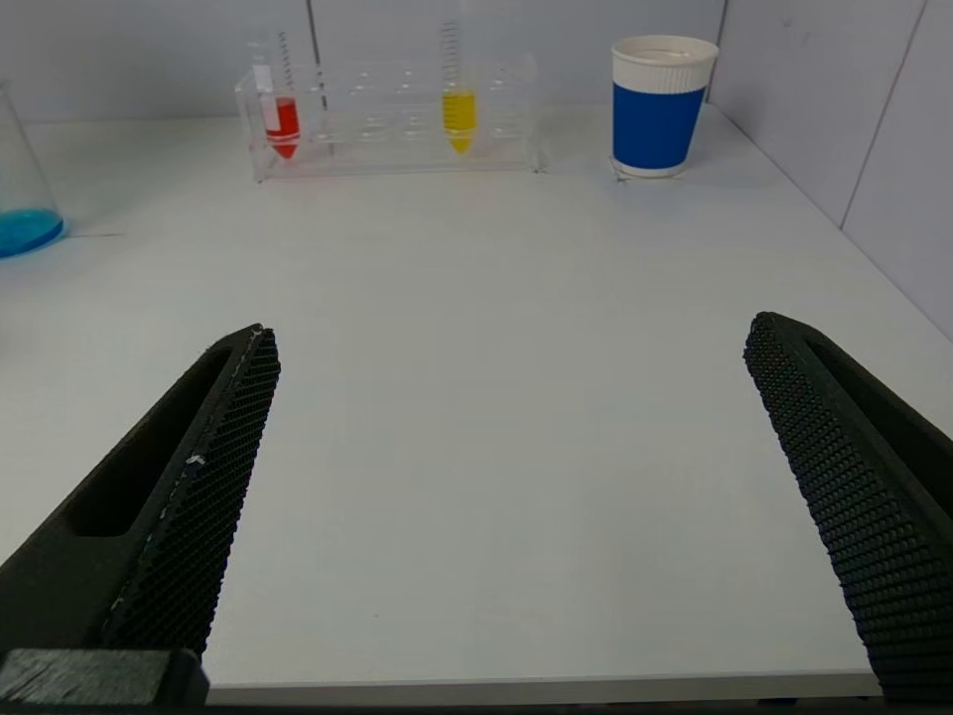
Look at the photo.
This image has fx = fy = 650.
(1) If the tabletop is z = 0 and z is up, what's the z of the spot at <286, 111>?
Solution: 5.2 centimeters.
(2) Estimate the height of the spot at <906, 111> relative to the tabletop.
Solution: 8.7 centimeters.
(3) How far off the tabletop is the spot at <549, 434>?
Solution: 0.0 centimeters.
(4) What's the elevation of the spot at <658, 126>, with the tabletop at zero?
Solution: 4.5 centimeters.
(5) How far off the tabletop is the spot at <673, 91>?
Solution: 7.1 centimeters.
